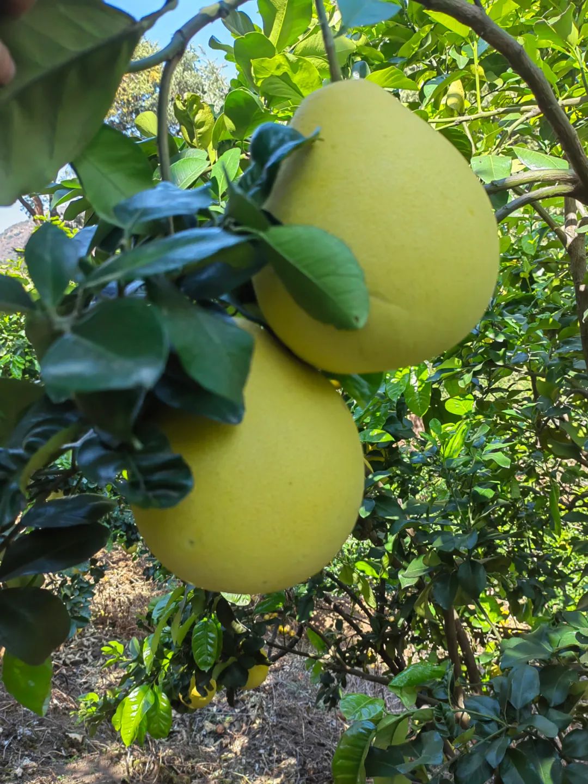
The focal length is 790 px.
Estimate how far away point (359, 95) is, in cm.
57.0
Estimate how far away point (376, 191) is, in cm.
52.1
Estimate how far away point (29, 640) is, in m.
0.64
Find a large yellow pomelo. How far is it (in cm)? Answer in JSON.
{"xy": [385, 230], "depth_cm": 51.7}
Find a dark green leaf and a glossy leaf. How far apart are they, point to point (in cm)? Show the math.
Dark green leaf: pixel (166, 255), depth ≈ 42.5 cm
Glossy leaf: pixel (108, 350), depth ≈ 39.7 cm
Offset across the image ≈ 5.8 cm
Depth offset = 42.5 − 39.7 = 2.8 cm
Total distance = √(offset across the image² + depth offset²) = √(5.8² + 2.8²) = 6.4 cm
